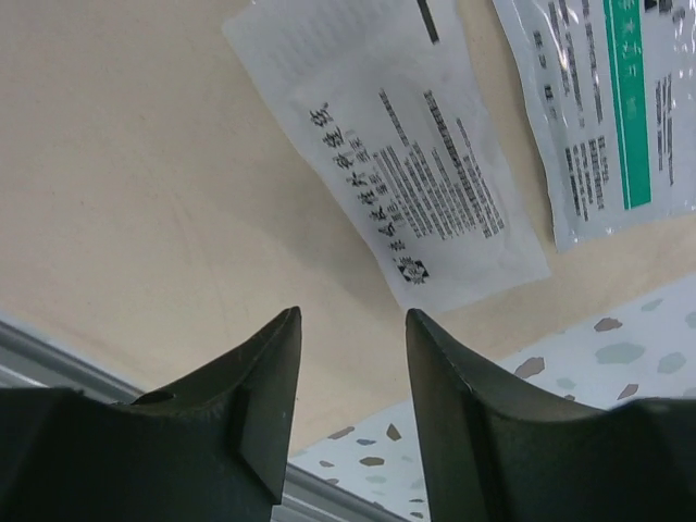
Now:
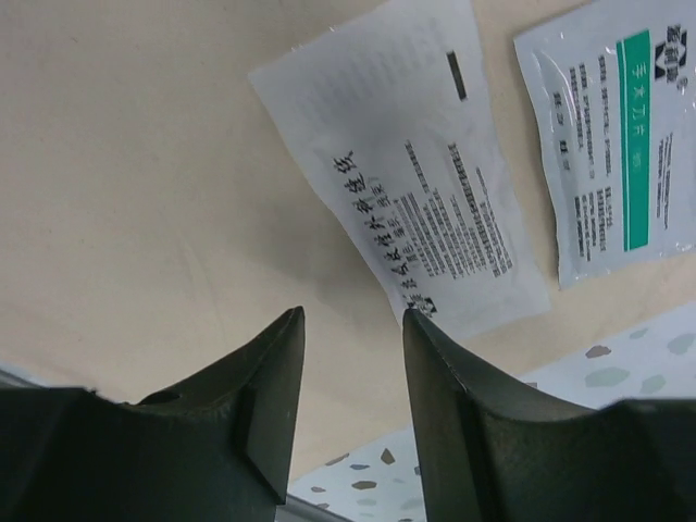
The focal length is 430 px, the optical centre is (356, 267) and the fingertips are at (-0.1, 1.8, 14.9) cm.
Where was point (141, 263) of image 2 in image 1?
[139, 226]
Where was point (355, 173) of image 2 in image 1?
[332, 126]
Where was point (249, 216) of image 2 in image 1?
[235, 176]
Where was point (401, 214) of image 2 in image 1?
[382, 170]
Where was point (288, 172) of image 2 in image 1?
[267, 127]
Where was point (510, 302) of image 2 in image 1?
[505, 267]
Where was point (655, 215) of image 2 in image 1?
[657, 168]
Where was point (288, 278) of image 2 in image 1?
[279, 243]
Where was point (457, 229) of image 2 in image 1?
[441, 186]
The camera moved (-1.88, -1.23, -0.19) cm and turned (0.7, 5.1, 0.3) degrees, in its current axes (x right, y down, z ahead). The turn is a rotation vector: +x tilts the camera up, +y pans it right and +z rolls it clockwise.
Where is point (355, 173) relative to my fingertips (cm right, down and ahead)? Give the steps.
Same point in image 1: (332, 126)
Lens distortion: small
Without the rotation = (332, 126) rotated by (-0.7, -5.1, -0.3) degrees = (293, 131)
Disparity in x = 293 - 355 = -62 px
Pixels from centre = 293 - 356 = -63 px
Depth = (focal length * move right - pixels from centre * move ahead) / disparity = (430 * (-1.88) - (-63) * (-0.19)) / (-62) = (-808.4 - 11.97) / (-62) = -820.37 / (-62) = 13.2 cm
Right of the camera = (x - centre x) * depth / focal length = (355 - 356) * 13.2 / 430 = 0.0 cm
Down from the camera = (y - centre y) * depth / focal length = (173 - 267) * 13.2 / 430 = -2.9 cm
From the fingertips = (right, down, depth) - fingertips = (0.0, -2.9, 13.2) - (-0.1, 1.8, 14.9) = (0.1, -4.7, -1.7) cm
Is that point where the fingertips would close? no
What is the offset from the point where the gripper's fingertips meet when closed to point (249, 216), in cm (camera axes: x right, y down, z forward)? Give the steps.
Same point in image 1: (235, 176)
Lens distortion: small
Without the rotation = (235, 176) rotated by (-0.7, -5.1, -0.3) degrees = (192, 180)
Disparity in x = 192 - 249 = -57 px
Pixels from centre = 192 - 356 = -164 px
Depth = (focal length * move right - pixels from centre * move ahead) / disparity = (430 * (-1.88) - (-164) * (-0.19)) / (-57) = (-808.4 - 31.16) / (-57) = -839.56 / (-57) = 14.7 cm
Right of the camera = (x - centre x) * depth / focal length = (249 - 356) * 14.7 / 430 = -3.7 cm
Down from the camera = (y - centre y) * depth / focal length = (216 - 267) * 14.7 / 430 = -1.7 cm
From the fingertips = (right, down, depth) - fingertips = (-3.7, -1.7, 14.7) - (-0.1, 1.8, 14.9) = (-3.6, -3.5, -0.2) cm
Is that point where the fingertips would close? no
